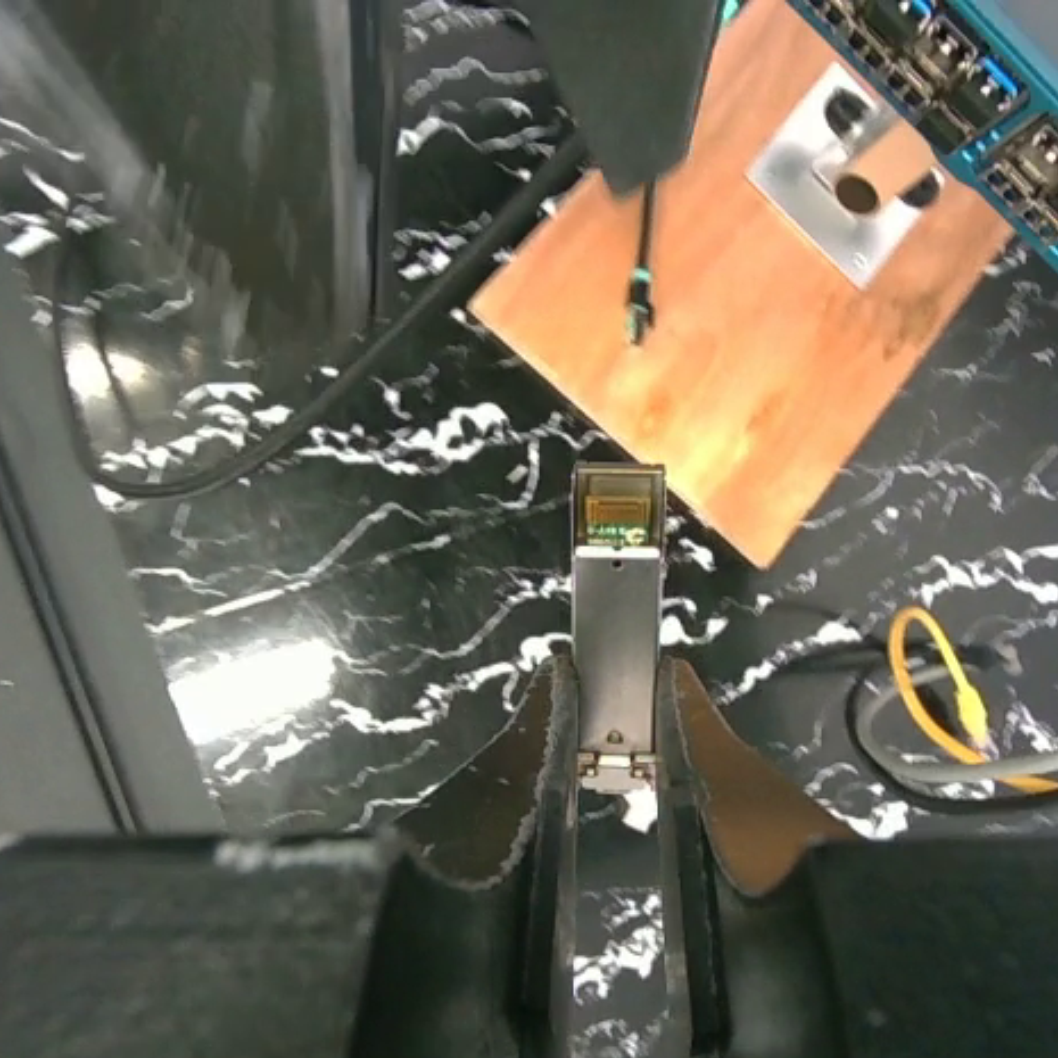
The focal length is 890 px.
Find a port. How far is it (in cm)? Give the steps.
Location: (988, 92)
Endpoints: (964, 75), (1004, 115)
Size in the image = sqrt((1004 - 964)^2 + (115 - 75)^2) = 57 px
Real size ≈ 1.4 cm
Distance = focal length * real size / size in the image = 890 * 1.4 / 57 = 21.9 cm
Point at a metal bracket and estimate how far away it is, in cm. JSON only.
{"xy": [795, 171], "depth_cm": 53.0}
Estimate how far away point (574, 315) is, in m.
0.49
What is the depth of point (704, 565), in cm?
52.3
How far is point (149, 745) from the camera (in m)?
0.43
